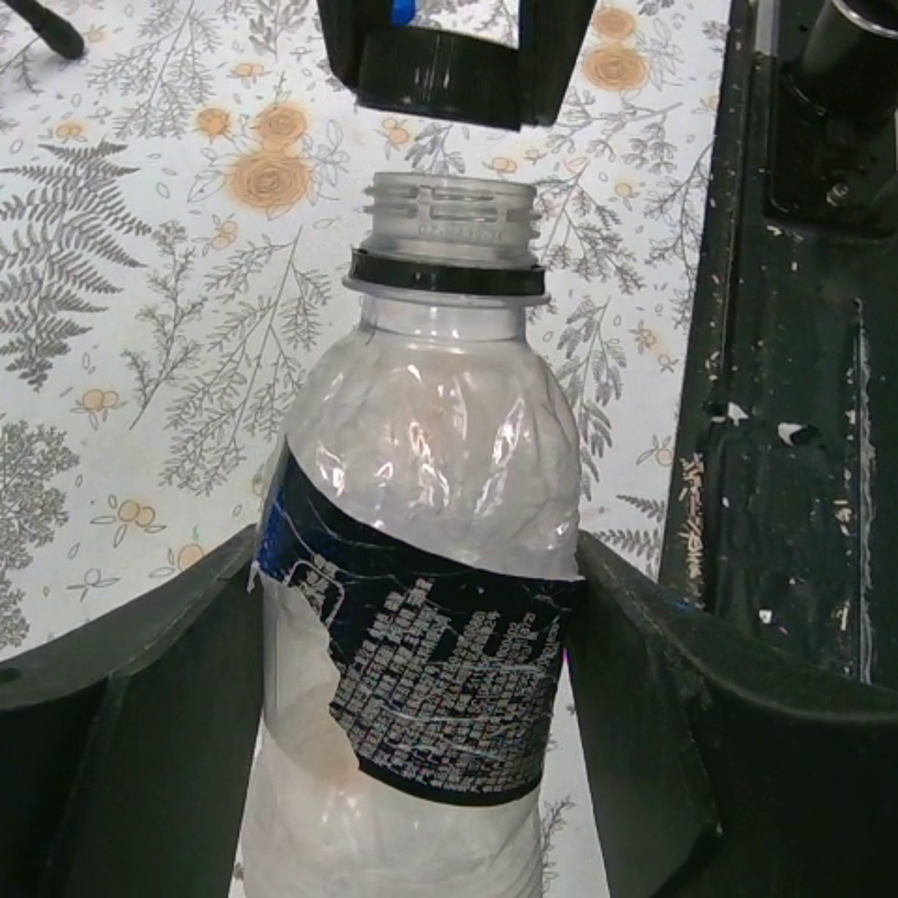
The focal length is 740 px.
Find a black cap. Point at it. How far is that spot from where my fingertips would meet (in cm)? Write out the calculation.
Where the fingertips would meet: pixel (420, 544), depth ~ 14.9 cm
Black cap: pixel (438, 77), depth ~ 11.4 cm
Forward = object depth - fingertip depth = 11.4 - 14.9 = -3.5 cm
Right of the fingertips ~ 0.3 cm
Down from the fingertips ~ -7.7 cm
Distance = sqrt(forward**2 + right**2 + down**2) = sqrt((-3.5)**2 + 0.3**2 + (-7.7)**2) = 8.5 cm
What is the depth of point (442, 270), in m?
0.101
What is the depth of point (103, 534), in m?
0.316
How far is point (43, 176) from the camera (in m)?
0.397
